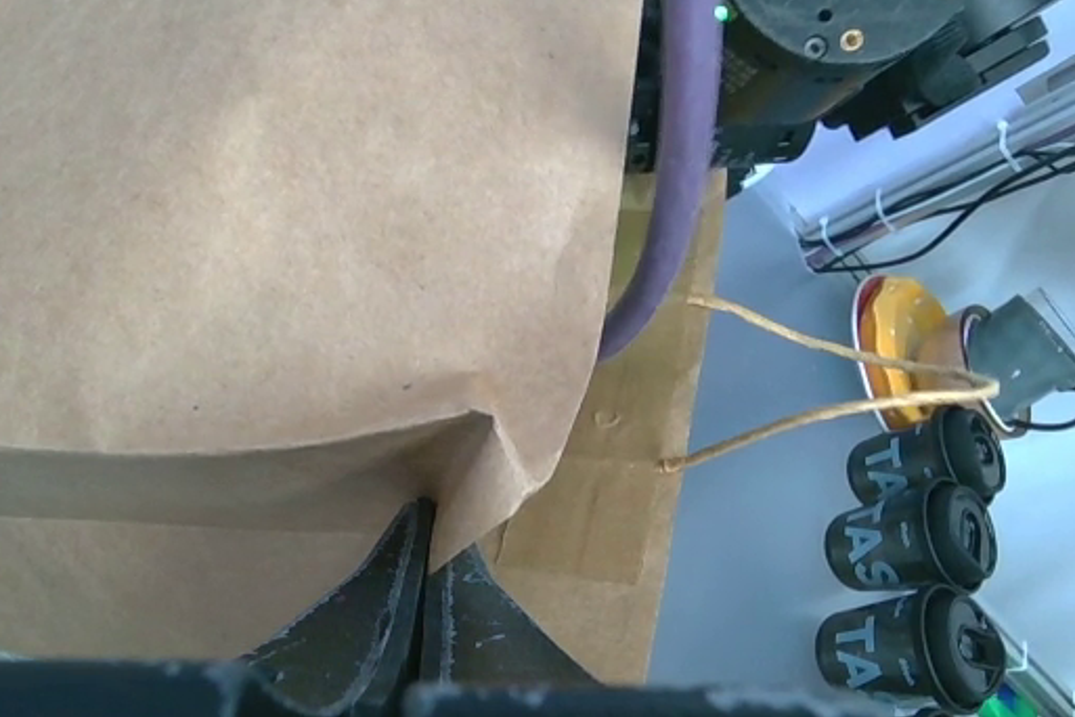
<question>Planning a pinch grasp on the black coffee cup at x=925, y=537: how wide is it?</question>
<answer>7.4 cm</answer>
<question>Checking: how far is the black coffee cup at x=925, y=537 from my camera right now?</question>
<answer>59.8 cm</answer>
